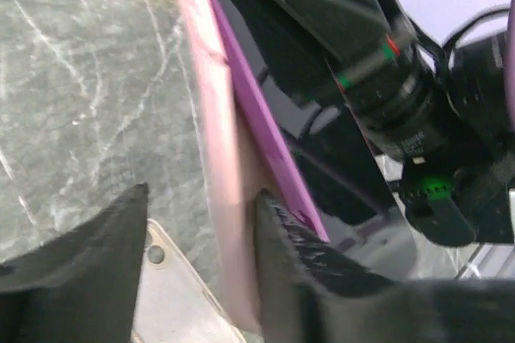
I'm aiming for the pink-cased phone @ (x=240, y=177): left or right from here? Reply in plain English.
Measured against the claw, the pink-cased phone @ (x=240, y=177) lies right.

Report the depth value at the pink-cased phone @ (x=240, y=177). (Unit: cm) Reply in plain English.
In this image, the depth of the pink-cased phone @ (x=240, y=177) is roughly 11.6 centimeters.

